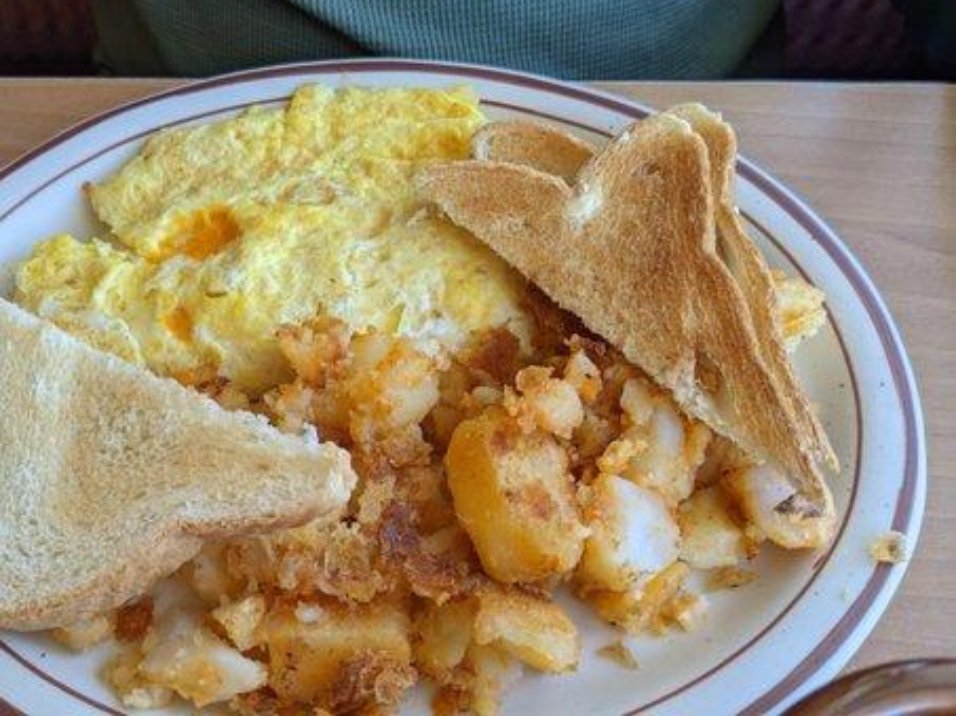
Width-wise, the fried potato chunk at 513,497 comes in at 0.029 m.
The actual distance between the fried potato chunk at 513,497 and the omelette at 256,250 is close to 0.114 m.
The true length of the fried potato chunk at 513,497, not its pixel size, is 0.043 m.
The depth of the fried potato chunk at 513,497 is 0.480 m.
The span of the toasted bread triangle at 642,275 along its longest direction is 0.133 m.
